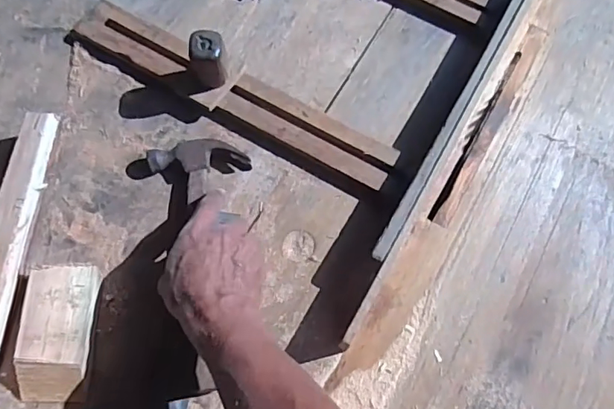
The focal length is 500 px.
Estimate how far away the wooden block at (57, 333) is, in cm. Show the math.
Edge pixels: (65, 266), (42, 402)
Physical size ≈ 13.2 cm
Size in pixels = √((65 − 42)² + (402 − 266)²) = 138 px
Distance = focal length × physical size / size in pixels = 500 × 13.2 / 138 = 47.8 cm
